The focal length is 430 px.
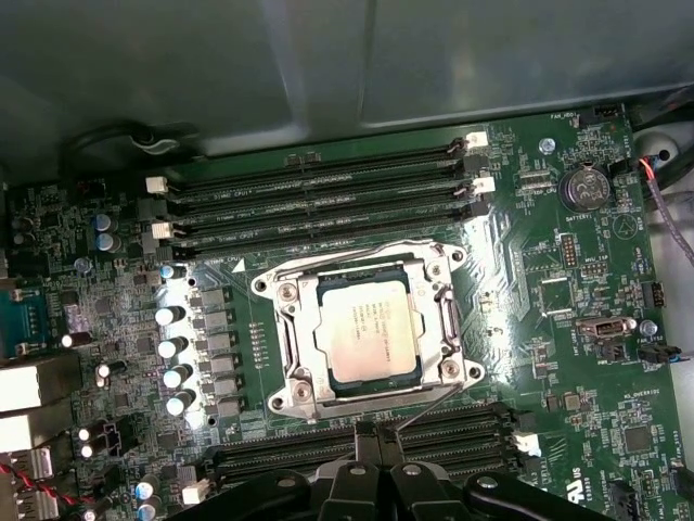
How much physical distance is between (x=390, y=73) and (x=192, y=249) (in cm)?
11.7

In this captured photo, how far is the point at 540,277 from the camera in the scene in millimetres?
206

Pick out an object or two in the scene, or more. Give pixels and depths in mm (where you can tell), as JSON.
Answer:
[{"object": "silver cpu cover", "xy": [306, 327], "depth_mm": 197}, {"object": "thin wire locking lever", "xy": [434, 403]}]

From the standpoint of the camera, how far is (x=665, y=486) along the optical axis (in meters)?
0.20

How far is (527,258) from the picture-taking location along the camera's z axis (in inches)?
8.12

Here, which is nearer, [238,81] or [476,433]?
[238,81]

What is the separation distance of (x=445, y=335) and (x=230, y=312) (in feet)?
0.33

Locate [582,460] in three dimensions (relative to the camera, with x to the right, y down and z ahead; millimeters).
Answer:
(114, 94, 205)

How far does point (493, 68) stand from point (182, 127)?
0.12 m

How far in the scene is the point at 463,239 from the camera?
206 mm

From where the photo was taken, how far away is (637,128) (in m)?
0.22

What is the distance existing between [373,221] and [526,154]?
8.2cm

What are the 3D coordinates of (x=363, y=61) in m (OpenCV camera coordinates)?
(0.006, -0.067, 0.139)

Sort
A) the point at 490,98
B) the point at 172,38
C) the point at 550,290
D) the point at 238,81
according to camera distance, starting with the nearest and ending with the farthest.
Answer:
the point at 172,38, the point at 238,81, the point at 490,98, the point at 550,290

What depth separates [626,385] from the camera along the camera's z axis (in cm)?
20.6

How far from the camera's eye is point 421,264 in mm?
199

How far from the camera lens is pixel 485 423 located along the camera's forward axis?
0.20m

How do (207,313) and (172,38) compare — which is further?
(207,313)
